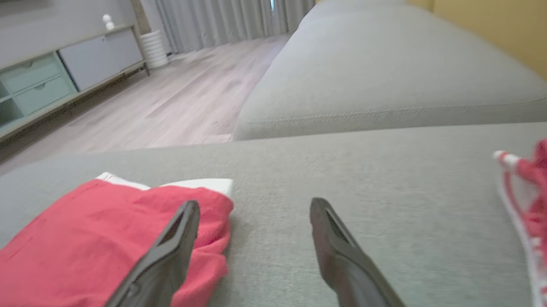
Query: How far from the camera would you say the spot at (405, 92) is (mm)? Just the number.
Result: 483
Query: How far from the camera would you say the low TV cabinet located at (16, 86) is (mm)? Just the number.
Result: 1634
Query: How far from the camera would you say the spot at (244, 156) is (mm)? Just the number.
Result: 329
